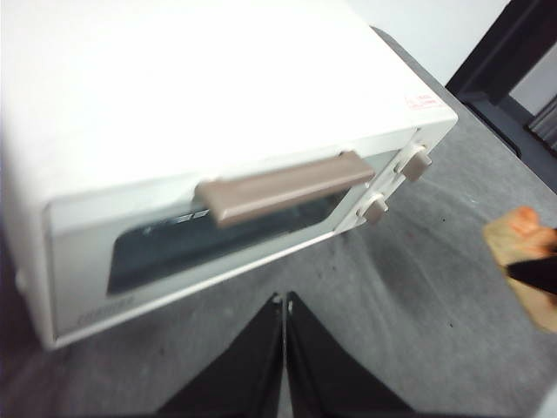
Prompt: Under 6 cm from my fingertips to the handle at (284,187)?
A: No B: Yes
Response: A

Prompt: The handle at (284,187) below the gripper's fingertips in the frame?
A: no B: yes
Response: A

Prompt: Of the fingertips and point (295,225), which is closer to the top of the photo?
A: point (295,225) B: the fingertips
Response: A

